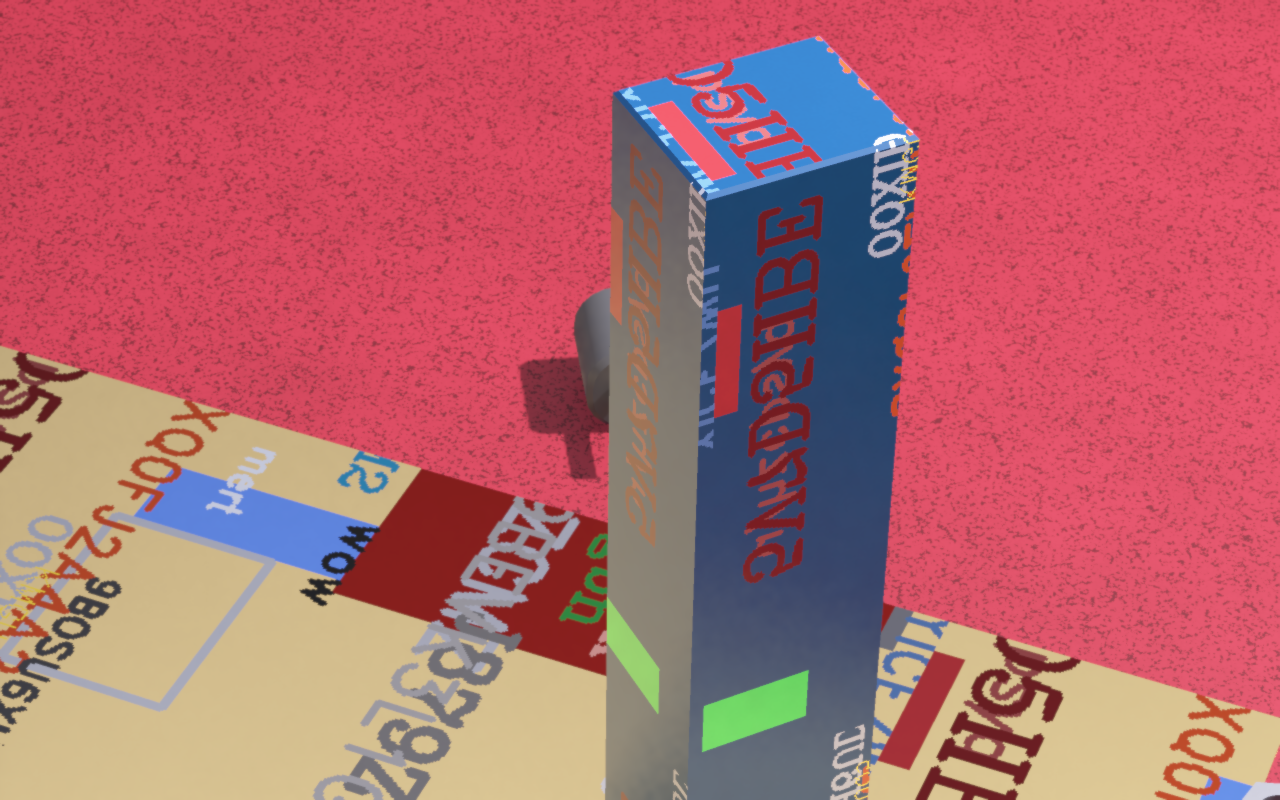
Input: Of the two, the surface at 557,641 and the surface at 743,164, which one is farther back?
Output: the surface at 557,641
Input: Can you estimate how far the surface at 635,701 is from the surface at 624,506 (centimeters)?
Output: 4.7 cm
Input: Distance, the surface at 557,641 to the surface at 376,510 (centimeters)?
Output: 6.3 cm
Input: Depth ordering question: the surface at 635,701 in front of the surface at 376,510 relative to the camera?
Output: yes
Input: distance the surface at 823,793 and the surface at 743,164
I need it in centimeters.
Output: 16.0 cm
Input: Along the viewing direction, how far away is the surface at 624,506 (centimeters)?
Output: 67.0 cm
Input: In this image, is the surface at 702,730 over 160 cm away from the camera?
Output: no
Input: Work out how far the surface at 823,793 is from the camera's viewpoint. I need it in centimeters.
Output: 70.3 cm
